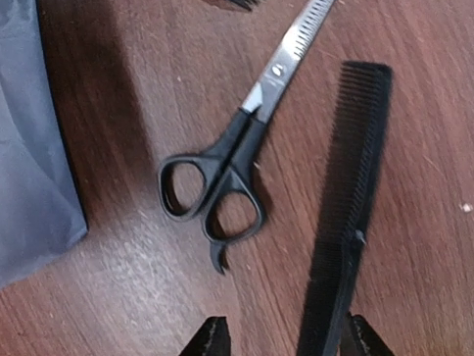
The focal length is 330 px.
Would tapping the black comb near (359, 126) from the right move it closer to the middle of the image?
yes

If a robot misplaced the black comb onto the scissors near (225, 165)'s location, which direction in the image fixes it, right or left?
right

